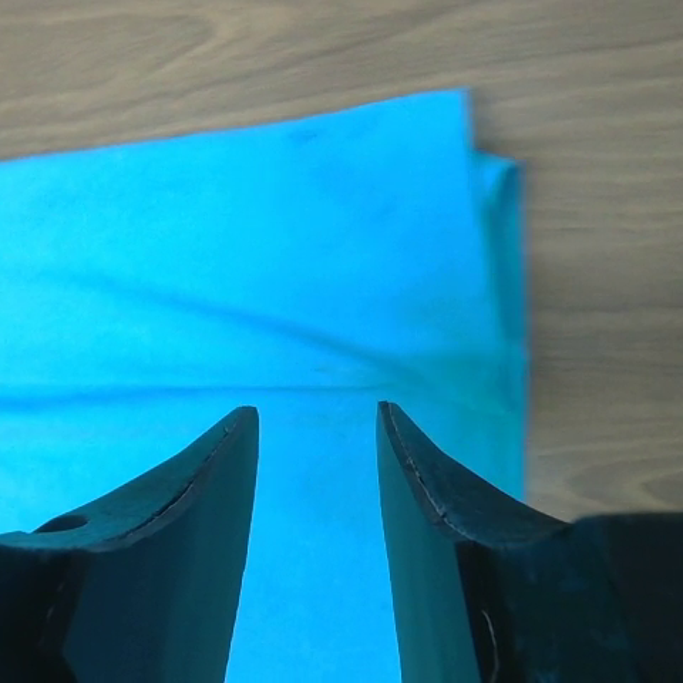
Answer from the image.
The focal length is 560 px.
[request] Along the gripper's axis, how far is the turquoise cloth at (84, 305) ahead of the jaws? Report lengths in m.
[reply] 0.077
[request] Check whether the turquoise cloth lies right of the TCP. (Y/N)
[reply] N
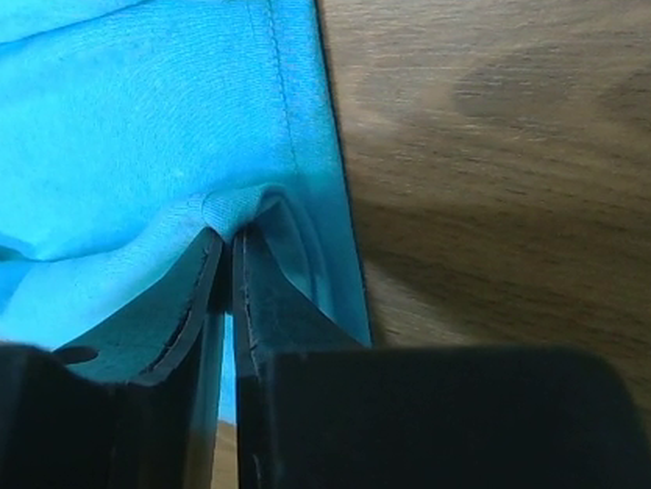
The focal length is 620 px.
[request] Along the gripper's axis, how far is the turquoise cloth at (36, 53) ahead of the jaws? Report lengths in m.
[reply] 0.083
[request] Check whether the turquoise cloth lies right of the TCP. (Y/N)
[reply] N
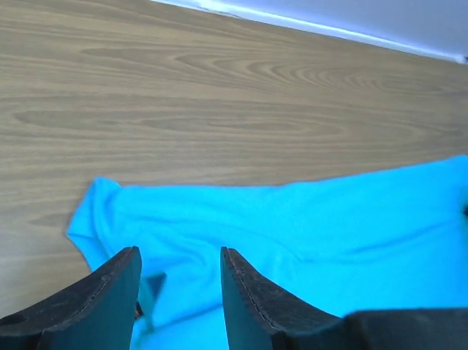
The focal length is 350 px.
[request] Along the gripper's axis, how far is the cloth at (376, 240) ahead of the jaws? Report lengths in m.
[reply] 0.175
[request] Check whether the cloth lies right of the TCP. (Y/N)
[reply] Y
